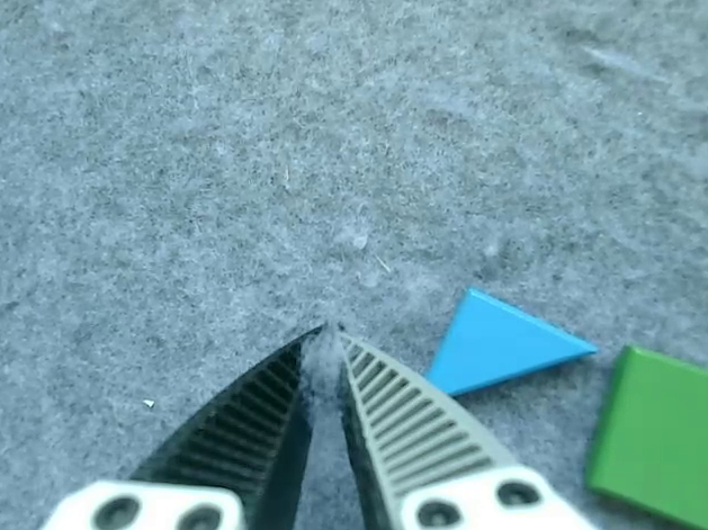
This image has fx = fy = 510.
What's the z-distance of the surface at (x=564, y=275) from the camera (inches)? 5.3 in.
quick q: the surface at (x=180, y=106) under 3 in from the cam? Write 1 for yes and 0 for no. 0
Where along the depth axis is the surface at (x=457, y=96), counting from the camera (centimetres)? 14.8 cm.
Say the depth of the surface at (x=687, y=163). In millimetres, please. 133 mm.
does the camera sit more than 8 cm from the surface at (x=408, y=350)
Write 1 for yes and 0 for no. 1
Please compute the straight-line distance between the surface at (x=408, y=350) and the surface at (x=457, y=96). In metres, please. 0.075 m.
